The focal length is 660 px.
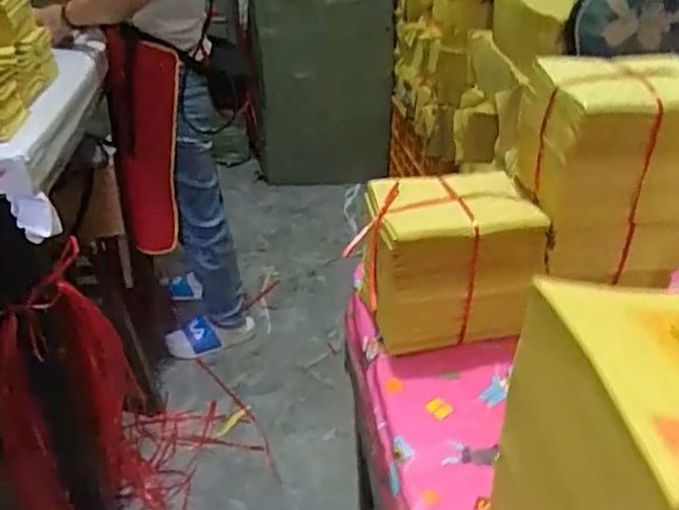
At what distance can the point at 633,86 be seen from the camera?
55.5cm

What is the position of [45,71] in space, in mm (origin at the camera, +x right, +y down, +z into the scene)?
(-528, -330, 1205)

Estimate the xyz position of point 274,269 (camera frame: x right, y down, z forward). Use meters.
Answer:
(-0.203, 0.045, 2.090)

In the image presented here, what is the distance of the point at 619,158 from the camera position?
0.592 metres

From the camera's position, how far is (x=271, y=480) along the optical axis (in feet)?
4.794

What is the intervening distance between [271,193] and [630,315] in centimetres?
216.1

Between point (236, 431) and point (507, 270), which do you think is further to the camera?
point (236, 431)

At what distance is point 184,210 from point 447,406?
1194 millimetres

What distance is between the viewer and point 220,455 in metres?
1.512

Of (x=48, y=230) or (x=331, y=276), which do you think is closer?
(x=48, y=230)

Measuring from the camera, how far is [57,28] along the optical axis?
1525 mm

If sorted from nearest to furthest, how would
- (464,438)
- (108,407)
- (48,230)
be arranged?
(464,438)
(48,230)
(108,407)

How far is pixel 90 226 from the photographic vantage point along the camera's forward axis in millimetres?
1404

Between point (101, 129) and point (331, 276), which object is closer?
point (101, 129)

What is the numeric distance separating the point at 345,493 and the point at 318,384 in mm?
342

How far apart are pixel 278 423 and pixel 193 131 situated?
708 mm

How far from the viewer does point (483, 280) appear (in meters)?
0.656

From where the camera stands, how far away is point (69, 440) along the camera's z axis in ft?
3.967

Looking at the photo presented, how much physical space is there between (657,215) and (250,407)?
1.209m

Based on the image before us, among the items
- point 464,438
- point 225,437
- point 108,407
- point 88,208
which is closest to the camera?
point 464,438

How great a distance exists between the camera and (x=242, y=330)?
71.96 inches

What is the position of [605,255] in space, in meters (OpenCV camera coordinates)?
(0.274, 0.000, 0.663)

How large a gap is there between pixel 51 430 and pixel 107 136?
0.596 meters
